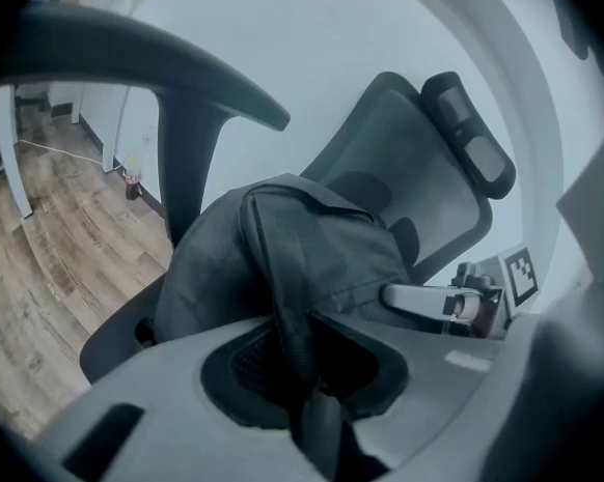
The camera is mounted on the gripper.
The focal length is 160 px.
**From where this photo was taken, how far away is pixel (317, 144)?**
0.356 metres

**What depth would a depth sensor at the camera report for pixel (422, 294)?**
0.134 metres

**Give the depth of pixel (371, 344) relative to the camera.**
0.066 metres

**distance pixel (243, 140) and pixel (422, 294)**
0.531 metres

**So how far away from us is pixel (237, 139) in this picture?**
0.400 metres

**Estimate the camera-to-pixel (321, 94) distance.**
0.306 metres

